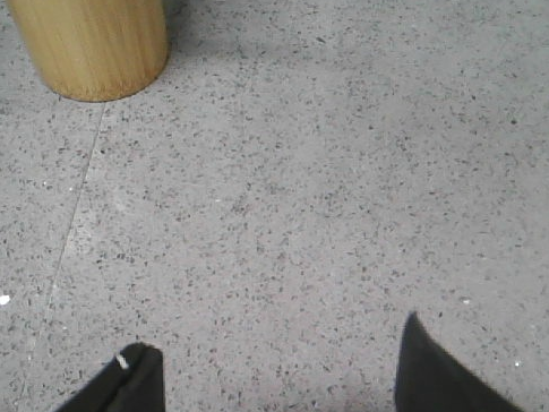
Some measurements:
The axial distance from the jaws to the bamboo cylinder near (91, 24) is 19.7cm.
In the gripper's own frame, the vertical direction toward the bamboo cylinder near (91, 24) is up.
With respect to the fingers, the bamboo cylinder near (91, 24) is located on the left.
